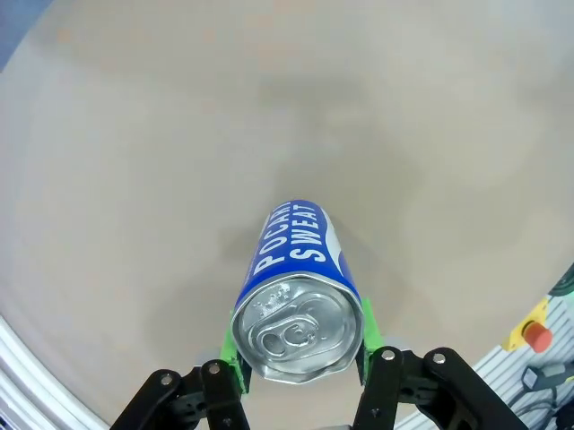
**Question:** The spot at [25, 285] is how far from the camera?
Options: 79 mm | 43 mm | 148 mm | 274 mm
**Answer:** 274 mm

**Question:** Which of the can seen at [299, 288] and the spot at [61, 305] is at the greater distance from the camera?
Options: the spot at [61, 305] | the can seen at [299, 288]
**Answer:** the spot at [61, 305]

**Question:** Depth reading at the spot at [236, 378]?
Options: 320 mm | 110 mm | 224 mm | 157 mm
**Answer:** 110 mm

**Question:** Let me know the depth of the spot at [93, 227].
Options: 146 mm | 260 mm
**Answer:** 260 mm

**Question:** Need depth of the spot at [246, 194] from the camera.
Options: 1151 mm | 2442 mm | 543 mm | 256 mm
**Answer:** 256 mm

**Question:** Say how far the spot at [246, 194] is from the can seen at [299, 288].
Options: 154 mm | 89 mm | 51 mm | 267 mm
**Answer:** 154 mm

